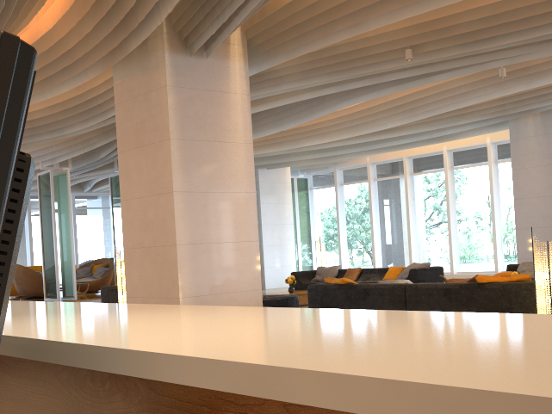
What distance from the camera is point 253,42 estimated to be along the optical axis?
32.5 ft

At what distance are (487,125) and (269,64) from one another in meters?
8.61

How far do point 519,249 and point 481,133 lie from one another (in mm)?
3212

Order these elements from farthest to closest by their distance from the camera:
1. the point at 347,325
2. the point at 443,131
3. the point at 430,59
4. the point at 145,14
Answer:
the point at 443,131, the point at 430,59, the point at 145,14, the point at 347,325

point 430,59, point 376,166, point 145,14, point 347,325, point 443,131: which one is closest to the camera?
point 347,325

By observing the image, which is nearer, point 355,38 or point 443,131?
point 355,38

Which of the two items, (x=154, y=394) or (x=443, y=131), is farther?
(x=443, y=131)

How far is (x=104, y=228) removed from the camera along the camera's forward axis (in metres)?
27.5

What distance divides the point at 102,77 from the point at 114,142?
4.73 m

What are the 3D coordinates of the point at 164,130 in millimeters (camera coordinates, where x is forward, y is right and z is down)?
(9128, -1313, -903)

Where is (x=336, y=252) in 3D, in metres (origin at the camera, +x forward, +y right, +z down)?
(23.70, 1.88, 1.42)

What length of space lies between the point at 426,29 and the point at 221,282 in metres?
4.08

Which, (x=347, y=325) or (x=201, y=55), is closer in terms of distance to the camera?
(x=347, y=325)

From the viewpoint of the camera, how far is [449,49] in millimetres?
9960

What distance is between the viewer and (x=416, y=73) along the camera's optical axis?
1101cm

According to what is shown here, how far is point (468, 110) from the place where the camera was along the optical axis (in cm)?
1543

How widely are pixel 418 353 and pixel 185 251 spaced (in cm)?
868

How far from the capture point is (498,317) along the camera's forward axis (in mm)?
631

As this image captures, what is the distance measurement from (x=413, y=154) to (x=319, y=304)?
11.0 m

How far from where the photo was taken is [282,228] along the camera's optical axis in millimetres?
22771

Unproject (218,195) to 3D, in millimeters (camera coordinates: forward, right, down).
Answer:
(9426, -708, -135)

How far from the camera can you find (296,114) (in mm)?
14608

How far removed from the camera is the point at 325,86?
471 inches
